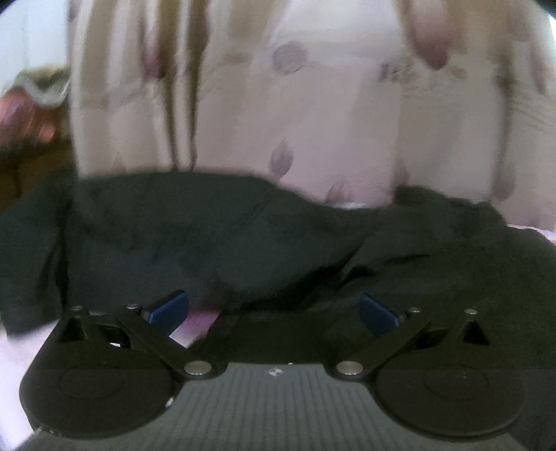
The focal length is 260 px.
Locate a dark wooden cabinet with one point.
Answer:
[31, 163]

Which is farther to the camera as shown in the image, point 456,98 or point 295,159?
point 295,159

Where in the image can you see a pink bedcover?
[14,350]

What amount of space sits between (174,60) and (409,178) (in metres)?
0.566

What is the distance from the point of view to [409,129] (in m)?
0.417

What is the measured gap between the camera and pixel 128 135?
0.643 metres

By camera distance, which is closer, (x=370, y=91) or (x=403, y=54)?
(x=403, y=54)

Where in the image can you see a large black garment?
(215, 235)

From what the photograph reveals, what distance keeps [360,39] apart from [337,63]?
7.8 cm

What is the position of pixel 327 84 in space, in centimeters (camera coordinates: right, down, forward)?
(10.7, -31.0, 46.3)

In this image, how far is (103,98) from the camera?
58.8 cm

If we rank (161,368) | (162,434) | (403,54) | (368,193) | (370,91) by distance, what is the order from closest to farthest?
(162,434) < (161,368) < (403,54) < (370,91) < (368,193)

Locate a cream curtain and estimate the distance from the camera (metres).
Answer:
(312, 104), 0.491 metres

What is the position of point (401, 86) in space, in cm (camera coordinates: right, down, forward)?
(23.8, -27.9, 38.8)

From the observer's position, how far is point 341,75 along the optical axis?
0.447 metres

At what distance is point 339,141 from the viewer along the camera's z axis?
509 millimetres

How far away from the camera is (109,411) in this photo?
38mm

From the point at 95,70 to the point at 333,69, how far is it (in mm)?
696

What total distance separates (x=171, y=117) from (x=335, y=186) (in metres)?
0.402

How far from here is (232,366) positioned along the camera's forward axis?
0.205ft

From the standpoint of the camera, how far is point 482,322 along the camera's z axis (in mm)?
72
